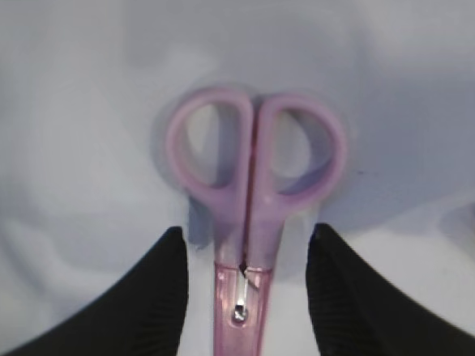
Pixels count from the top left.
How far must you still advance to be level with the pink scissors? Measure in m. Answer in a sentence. In the gripper's forward direction, the gap from the tips to the pink scissors measures 0.005 m.
